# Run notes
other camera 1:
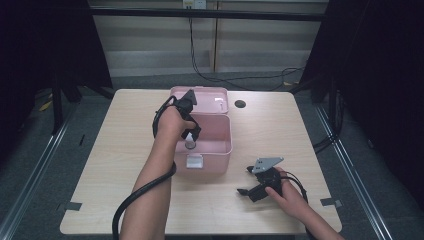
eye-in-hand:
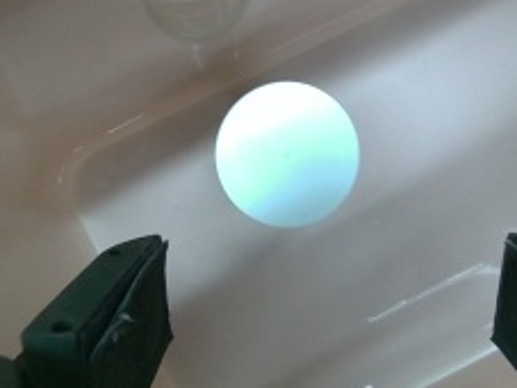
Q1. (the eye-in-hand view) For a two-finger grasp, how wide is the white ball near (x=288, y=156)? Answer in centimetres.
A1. 3.9 cm

